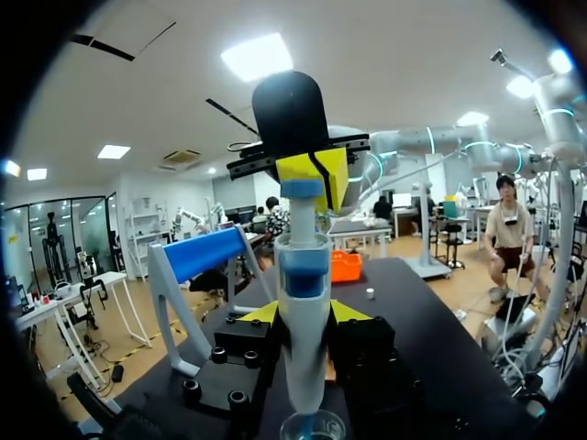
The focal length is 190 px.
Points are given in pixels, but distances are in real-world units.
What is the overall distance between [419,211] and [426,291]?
4.955 meters

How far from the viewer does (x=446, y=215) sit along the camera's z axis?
7.620 feet

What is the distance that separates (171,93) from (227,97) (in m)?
0.762

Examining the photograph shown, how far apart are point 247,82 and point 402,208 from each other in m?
4.803

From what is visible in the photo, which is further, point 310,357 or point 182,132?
point 182,132

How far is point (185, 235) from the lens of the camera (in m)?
3.266

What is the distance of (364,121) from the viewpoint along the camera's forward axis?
10.857ft

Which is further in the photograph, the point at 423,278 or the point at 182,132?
the point at 182,132

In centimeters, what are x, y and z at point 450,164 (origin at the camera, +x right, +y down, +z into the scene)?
(456.6, -202.3, 451.6)

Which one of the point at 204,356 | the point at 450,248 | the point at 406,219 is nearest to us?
the point at 204,356

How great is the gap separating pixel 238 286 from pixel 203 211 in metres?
4.104

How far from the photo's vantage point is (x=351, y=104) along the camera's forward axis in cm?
262.4

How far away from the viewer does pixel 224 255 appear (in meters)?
0.404

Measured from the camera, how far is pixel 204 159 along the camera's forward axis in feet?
13.306

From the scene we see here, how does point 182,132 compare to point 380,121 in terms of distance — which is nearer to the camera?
point 182,132

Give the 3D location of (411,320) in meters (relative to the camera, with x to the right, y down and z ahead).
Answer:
(0.268, 0.226, 0.393)

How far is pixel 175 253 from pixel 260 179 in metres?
5.710

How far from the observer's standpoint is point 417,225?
4693 mm

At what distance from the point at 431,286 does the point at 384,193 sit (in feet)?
12.192

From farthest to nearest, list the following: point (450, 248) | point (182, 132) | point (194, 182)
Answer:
point (194, 182), point (450, 248), point (182, 132)

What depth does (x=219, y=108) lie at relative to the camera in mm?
2150

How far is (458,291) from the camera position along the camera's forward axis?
5.264 ft

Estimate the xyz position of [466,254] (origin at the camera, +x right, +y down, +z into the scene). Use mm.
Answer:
(2940, 445, 2586)
